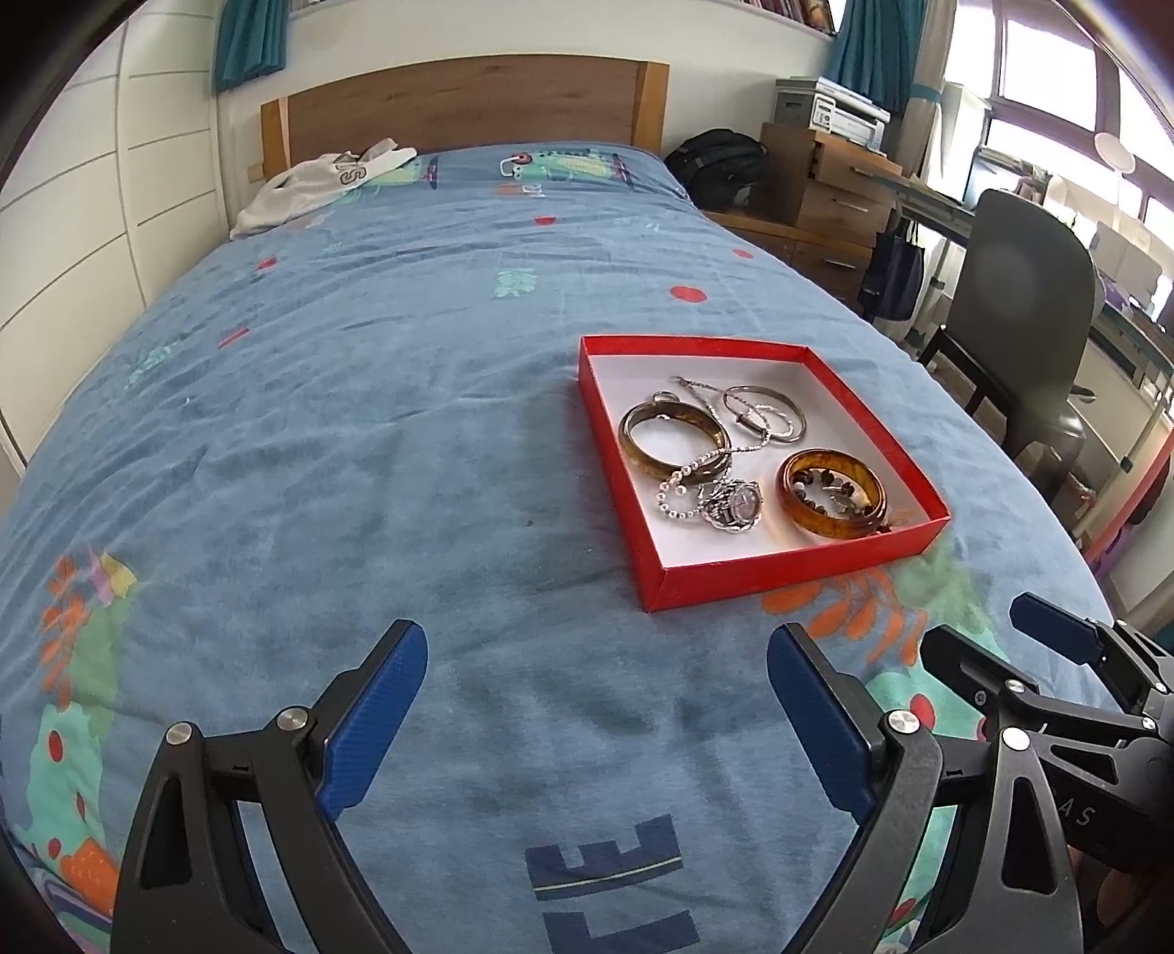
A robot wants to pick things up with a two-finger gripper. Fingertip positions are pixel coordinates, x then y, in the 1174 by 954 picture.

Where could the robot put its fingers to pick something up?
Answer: [[792, 541], [823, 607]]

